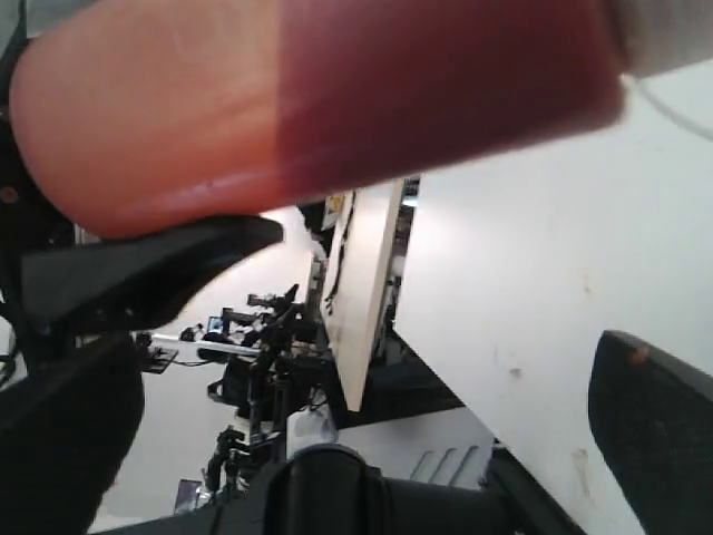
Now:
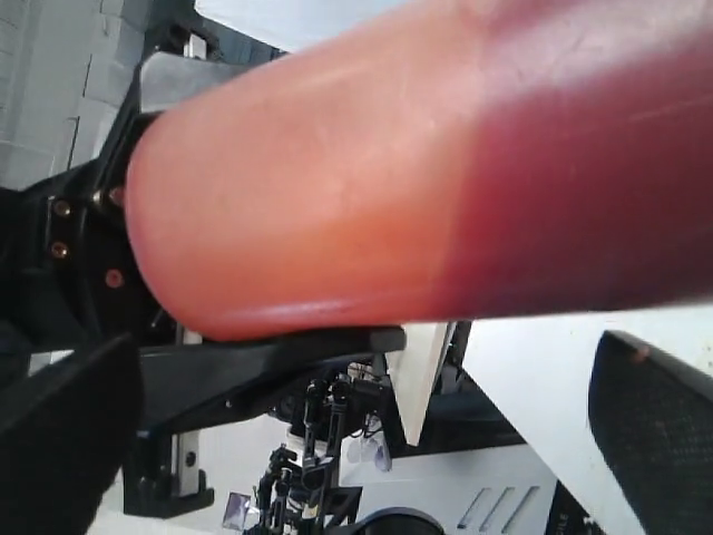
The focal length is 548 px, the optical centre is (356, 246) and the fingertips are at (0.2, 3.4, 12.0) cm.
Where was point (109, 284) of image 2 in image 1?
[5, 200]
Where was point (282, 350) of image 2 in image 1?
[168, 240]
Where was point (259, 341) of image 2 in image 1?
[148, 235]
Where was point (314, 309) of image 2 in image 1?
[190, 195]
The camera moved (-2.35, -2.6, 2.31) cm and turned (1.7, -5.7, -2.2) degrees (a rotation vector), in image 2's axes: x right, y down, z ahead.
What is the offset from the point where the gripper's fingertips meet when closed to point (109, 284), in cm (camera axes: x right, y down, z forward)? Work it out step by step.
Match in image 1: (5, 200)
Lens distortion: small
Corrected for the turn = (5, 200) rotated by (-1.7, 5.7, 2.2) degrees = (80, 207)
Shift in y = 207 - 284 = -77 px
Pixels from centre = 207 - 246 = -39 px
Depth = (focal length × move down - pixels from centre × move ahead) / shift = (548 × (-2.6) - (-39) × 2.31) / (-77) = (-1424.8 - (-90.09)) / (-77) = -1334.71 / (-77) = 17.3 cm
Right of the camera = (x - centre x) × depth / focal length = (109 - 356) × 17.3 / 548 = -7.8 cm
Down from the camera = (y - centre y) × depth / focal length = (284 - 246) × 17.3 / 548 = 1.2 cm
From the fingertips = (right, down, depth) - fingertips = (-7.8, 1.2, 17.3) - (0.2, 3.4, 12.0) = (-8.0, -2.2, 5.3) cm
Would the fingertips close on that exact spot? no
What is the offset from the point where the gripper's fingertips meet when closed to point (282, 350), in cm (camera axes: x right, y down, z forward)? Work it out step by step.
Match in image 1: (168, 240)
Lens distortion: small
Corrected for the turn = (168, 240) rotated by (-1.7, 5.7, 2.2) degrees = (227, 250)
Shift in y = 250 - 350 = -100 px
Pixels from centre = 250 - 246 = 4 px
Depth = (focal length × move down - pixels from centre × move ahead) / shift = (548 × (-2.6) - 4 × 2.31) / (-100) = (-1424.8 - 9.24) / (-100) = -1434.04 / (-100) = 14.3 cm
Right of the camera = (x - centre x) × depth / focal length = (282 - 356) × 14.3 / 548 = -1.9 cm
Down from the camera = (y - centre y) × depth / focal length = (350 - 246) × 14.3 / 548 = 2.7 cm
From the fingertips = (right, down, depth) - fingertips = (-1.9, 2.7, 14.3) - (0.2, 3.4, 12.0) = (-2.1, -0.7, 2.3) cm
Would the fingertips close on that exact spot? no
